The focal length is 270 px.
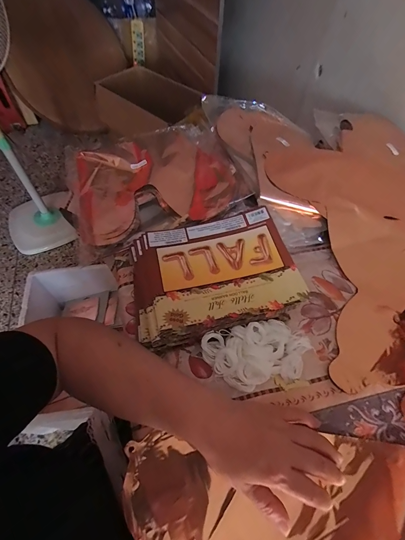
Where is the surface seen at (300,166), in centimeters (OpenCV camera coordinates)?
(16.3, -17.3, 44.5)

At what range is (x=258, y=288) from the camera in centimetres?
36.1

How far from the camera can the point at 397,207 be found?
44.4 centimetres

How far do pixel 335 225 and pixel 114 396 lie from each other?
15.58 inches

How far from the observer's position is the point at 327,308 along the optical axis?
1.270 feet

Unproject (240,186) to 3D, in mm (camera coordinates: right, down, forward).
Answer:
(63, -140, 446)

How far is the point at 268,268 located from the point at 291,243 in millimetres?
79

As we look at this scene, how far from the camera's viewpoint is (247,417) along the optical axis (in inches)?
10.35

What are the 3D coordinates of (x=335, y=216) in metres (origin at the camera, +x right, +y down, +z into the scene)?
(0.213, -0.086, 0.428)

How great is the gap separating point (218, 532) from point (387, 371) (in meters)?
0.265

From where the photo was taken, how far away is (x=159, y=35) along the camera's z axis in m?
1.469

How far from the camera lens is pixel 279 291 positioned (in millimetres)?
355

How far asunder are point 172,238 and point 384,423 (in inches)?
13.98

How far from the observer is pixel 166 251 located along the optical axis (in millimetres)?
390

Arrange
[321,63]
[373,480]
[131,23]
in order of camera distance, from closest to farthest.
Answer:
[373,480], [321,63], [131,23]

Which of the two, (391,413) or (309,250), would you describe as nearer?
(391,413)

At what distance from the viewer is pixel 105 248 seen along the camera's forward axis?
1.349 feet

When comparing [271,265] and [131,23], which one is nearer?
[271,265]

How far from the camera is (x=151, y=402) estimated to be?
0.921ft

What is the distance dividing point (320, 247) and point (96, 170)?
0.404 metres

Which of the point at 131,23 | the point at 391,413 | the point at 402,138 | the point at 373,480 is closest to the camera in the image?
the point at 373,480

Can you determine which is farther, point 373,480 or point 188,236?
point 188,236

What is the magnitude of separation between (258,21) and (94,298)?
1.435 meters
